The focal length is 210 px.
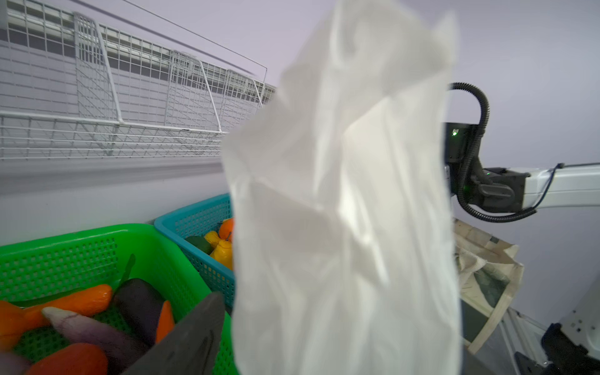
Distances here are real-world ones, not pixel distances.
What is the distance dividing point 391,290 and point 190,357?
128 mm

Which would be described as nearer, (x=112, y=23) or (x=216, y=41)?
(x=112, y=23)

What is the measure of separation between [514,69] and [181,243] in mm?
966

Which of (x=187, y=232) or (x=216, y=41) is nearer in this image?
(x=216, y=41)

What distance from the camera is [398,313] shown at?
0.288ft

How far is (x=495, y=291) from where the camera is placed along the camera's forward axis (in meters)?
0.37

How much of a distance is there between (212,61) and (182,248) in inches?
13.56

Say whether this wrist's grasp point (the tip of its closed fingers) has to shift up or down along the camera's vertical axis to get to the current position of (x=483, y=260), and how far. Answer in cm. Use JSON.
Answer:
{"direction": "down", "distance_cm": 7.0}

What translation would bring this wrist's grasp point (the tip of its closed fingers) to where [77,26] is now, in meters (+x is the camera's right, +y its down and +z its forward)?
(-0.275, -0.230, 0.161)

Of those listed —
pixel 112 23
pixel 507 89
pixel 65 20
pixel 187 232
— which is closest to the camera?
pixel 65 20

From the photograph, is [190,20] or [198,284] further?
[190,20]

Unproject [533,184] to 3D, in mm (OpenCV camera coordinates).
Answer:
(336, 0, 307)

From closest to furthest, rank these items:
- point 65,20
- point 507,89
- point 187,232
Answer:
1. point 65,20
2. point 187,232
3. point 507,89

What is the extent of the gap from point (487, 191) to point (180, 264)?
1.610 ft

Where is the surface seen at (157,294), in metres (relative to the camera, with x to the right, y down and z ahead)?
(-0.233, 0.163, 0.335)

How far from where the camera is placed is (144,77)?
0.35m

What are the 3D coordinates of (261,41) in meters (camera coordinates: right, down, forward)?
(-0.100, -0.321, 0.503)

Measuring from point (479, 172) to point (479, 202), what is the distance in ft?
0.14

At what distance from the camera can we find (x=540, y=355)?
526 millimetres

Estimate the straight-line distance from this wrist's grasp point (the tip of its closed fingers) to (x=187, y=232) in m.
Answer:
0.47

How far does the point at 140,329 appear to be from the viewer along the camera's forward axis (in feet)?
0.98

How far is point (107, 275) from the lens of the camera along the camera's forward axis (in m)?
0.37

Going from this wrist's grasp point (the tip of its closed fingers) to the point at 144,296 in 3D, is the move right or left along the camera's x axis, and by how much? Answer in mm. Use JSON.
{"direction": "left", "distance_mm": 245}

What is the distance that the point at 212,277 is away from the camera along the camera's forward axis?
36.4 cm

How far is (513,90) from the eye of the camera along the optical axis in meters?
0.62

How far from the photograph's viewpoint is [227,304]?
38.8cm

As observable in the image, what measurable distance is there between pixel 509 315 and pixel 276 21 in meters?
1.02
